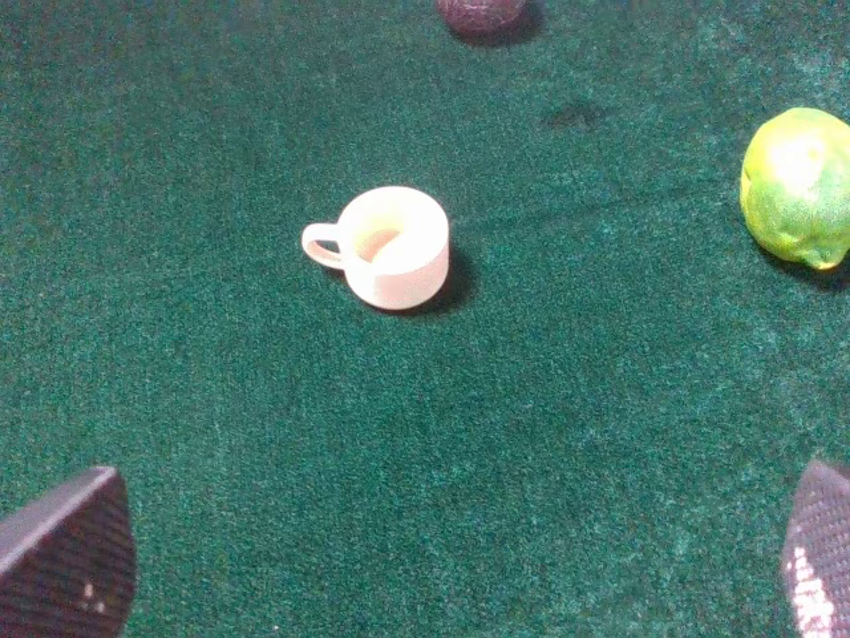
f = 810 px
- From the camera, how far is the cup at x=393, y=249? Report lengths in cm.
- 44.3 centimetres.
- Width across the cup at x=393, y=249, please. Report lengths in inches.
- Looks like 2.5 inches.
